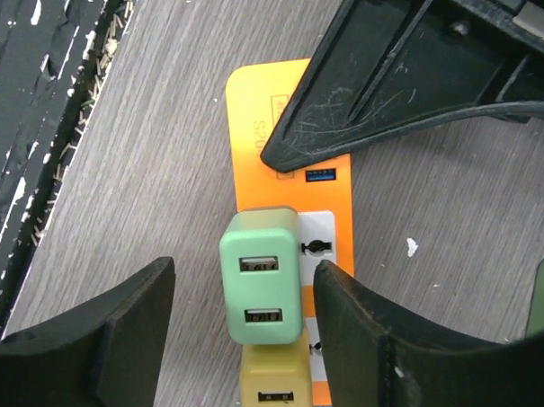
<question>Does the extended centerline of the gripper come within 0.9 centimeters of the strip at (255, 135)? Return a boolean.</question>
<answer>False</answer>
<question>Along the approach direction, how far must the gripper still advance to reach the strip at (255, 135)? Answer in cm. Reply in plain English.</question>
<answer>The strip at (255, 135) lies ahead of the gripper tips, along the gripper axis, by 5.5 centimeters.</answer>
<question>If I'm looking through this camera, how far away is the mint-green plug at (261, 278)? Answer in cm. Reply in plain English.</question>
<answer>The z-distance from the camera to the mint-green plug at (261, 278) is 12.6 centimeters.</answer>
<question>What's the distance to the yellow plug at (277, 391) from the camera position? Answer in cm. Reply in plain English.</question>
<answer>The yellow plug at (277, 391) has a depth from the camera of 13.4 centimeters.</answer>
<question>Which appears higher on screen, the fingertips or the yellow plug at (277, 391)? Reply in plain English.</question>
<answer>In the photo, the fingertips appear higher than the yellow plug at (277, 391).</answer>
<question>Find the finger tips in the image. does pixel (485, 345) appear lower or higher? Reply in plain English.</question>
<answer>Pixel (485, 345) is lower in the image.</answer>
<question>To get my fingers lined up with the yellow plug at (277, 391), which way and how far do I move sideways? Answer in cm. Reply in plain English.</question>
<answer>Measured left/right from the fingertips, the yellow plug at (277, 391) sits 1.3 centimeters to the right.</answer>
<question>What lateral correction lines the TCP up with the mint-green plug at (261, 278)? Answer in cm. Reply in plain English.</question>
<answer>The side-to-side move that centers the gripper on the mint-green plug at (261, 278) is 0.7 centimeters to the right.</answer>
